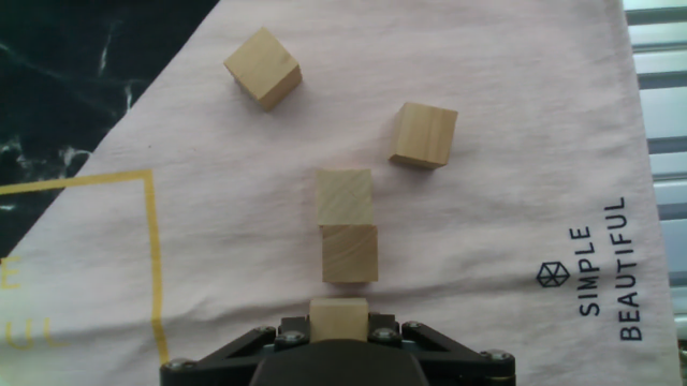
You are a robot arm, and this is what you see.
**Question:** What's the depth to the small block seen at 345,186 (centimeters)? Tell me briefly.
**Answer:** The small block seen at 345,186 sits 25.8 centimeters from the camera.

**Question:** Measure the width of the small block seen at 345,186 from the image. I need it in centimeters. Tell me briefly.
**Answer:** The small block seen at 345,186 has a width of 2.9 centimeters.

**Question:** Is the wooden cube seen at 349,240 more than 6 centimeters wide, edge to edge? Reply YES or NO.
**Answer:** NO

